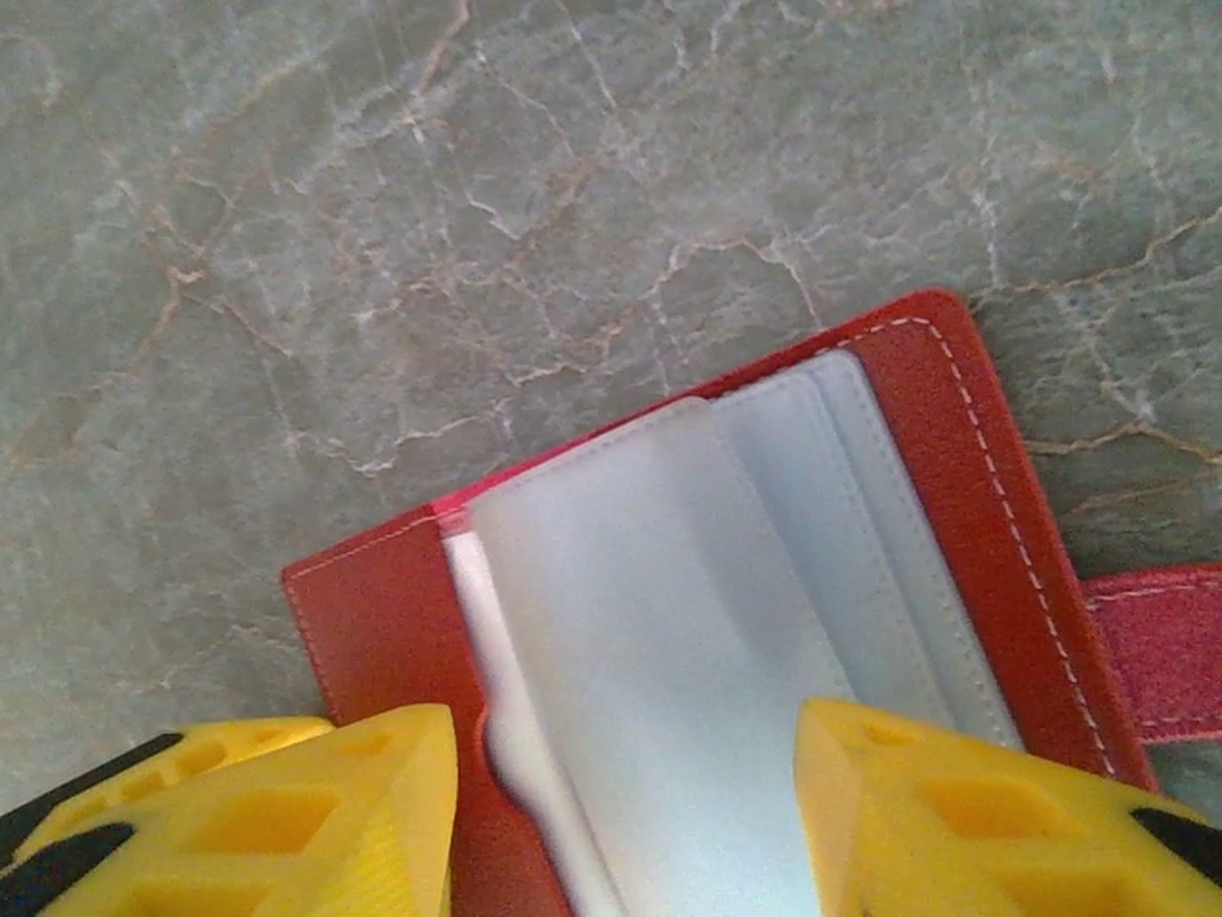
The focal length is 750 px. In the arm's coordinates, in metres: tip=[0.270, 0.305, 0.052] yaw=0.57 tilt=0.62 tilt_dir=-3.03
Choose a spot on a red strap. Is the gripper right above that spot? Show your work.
Red strap: at (1156, 616)
Where the gripper would land: (699, 666)
Error right in the image: about 0.054 m
Error up in the image: about 0.016 m
Image right, in the arm's axes = (cos(yaw), sin(yaw)) = (cos(0.57), sin(0.57)) = (0.842, 0.540)
Image up, in the arm's axes = (-sin(yaw), cos(yaw)) = (-0.540, 0.842)
Move = error right * image right + error up * image up = 0.054 * (0.842, 0.540) + 0.016 * (-0.540, 0.842) = (0.037, 0.043) m
New position = tip + move = (0.270, 0.305) + (0.037, 0.043) = (0.307, 0.348) m
Length of the move = sqrt(0.037^2 + 0.043^2) = 0.057 m
Lined up (within 0.02 m)? 0.057 >= 0.02, so no
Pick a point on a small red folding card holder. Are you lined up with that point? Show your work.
Small red folding card holder: at (1093, 686)
Where the gripper would land: (699, 666)
Error right in the image: about 0.049 m
Error up in the image: about 0.006 m (as if seen from straight overhead; perspective puts the point's pixel below the landing spot)
Image right, in the arm's axes = (cos(yaw), sin(yaw)) = (cos(0.57), sin(0.57)) = (0.842, 0.540)
Image up, in the arm's axes = (-sin(yaw), cos(yaw)) = (-0.540, 0.842)
Move = error right * image right + error up * image up = 0.049 * (0.842, 0.540) + 0.006 * (-0.540, 0.842) = (0.038, 0.032) m
New position = tip + move = (0.270, 0.305) + (0.038, 0.032) = (0.308, 0.337) m
Length of the move = sqrt(0.038^2 + 0.032^2) = 0.050 m
Lined up (within 0.02 m)? 0.050 >= 0.02, so no
